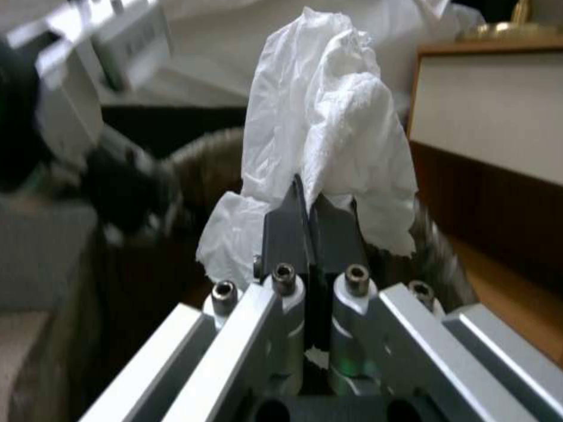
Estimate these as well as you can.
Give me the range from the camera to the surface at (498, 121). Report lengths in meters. 0.499 m.
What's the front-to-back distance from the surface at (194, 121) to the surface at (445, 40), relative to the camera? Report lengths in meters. 0.084 m.
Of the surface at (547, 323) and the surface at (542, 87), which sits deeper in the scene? The surface at (547, 323).
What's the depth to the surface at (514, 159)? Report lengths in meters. 0.479 m.
